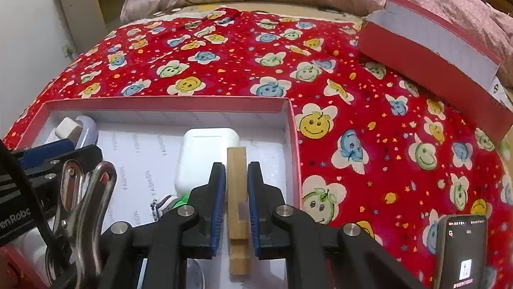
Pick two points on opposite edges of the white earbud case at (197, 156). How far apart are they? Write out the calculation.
True size: about 5.0 cm
Endpoints: (175, 175), (231, 129)
Size in the image = sqrt((231 - 175)^2 + (175 - 129)^2) = 72 px
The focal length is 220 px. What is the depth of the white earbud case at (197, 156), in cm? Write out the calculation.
Distance = focal length * true size / size in the image = 220 * 5.0 / 72 = 15.3 cm
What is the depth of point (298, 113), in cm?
18.8
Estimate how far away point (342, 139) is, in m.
0.159
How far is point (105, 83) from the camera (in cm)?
26.5
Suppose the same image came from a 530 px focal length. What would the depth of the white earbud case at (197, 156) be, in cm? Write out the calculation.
Distance = focal length * true size / size in the image = 530 * 5.0 / 72 = 36.8 cm
